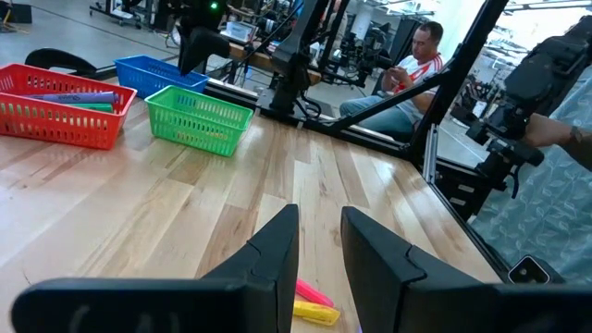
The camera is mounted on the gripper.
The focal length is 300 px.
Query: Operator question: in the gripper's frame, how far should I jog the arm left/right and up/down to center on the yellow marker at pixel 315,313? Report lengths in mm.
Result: right: 5 mm, down: 157 mm
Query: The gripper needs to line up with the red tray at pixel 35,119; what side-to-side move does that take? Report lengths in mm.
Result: left: 320 mm
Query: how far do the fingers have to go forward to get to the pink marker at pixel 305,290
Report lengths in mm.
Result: roughly 136 mm
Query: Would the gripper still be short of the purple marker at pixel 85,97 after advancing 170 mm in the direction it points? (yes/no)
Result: yes
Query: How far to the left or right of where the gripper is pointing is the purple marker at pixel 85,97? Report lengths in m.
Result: left: 0.304 m
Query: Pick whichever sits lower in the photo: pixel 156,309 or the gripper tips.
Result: pixel 156,309
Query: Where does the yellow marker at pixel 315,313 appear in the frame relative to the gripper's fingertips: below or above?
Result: below
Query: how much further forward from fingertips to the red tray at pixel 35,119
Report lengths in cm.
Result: roughly 25.1 cm
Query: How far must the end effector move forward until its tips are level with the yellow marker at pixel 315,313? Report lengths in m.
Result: roughly 0.112 m
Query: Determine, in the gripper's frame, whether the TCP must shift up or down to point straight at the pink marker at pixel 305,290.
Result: down
